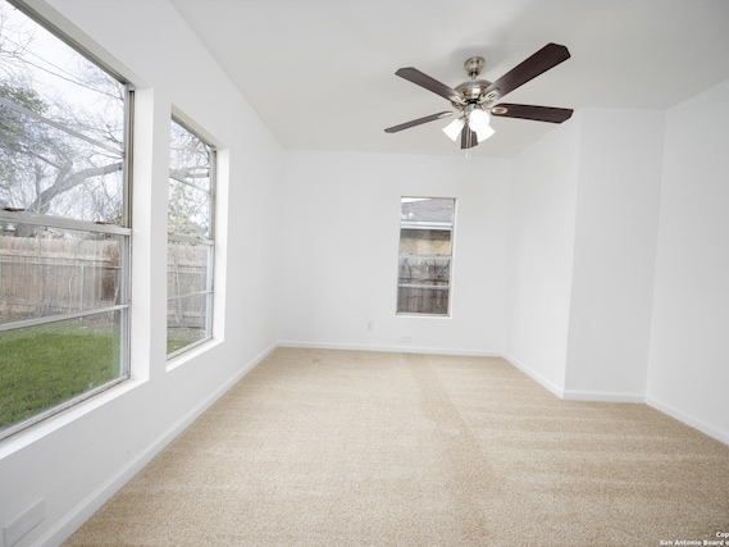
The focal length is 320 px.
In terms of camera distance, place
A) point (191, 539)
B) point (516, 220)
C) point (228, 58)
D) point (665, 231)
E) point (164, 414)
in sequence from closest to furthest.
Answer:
1. point (191, 539)
2. point (164, 414)
3. point (228, 58)
4. point (665, 231)
5. point (516, 220)

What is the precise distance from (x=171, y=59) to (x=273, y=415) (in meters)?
2.54

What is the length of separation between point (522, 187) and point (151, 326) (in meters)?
4.30

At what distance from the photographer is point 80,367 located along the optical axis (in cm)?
156

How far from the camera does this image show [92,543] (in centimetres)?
133

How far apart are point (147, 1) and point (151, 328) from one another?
1789 mm

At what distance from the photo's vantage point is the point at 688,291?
8.92ft

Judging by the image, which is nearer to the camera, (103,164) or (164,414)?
(103,164)

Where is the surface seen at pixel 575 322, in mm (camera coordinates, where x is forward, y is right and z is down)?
(3104, 2025, 468)

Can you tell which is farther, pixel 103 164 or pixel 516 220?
pixel 516 220

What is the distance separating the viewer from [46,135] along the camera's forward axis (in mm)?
1351

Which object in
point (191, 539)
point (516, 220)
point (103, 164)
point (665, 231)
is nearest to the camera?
point (191, 539)

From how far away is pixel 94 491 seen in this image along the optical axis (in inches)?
59.0

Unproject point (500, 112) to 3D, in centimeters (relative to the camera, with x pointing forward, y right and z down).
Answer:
(232, 97, -116)

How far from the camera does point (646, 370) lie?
122 inches

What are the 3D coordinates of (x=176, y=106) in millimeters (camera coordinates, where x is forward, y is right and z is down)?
(2036, -1207, -1066)

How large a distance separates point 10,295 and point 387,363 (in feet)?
11.4

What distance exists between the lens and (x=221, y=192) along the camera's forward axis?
9.27ft

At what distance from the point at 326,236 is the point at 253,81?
7.21ft

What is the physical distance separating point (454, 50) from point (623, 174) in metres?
2.06

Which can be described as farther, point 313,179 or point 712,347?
point 313,179

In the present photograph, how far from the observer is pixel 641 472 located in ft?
6.58

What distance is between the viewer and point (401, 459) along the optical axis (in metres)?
2.04
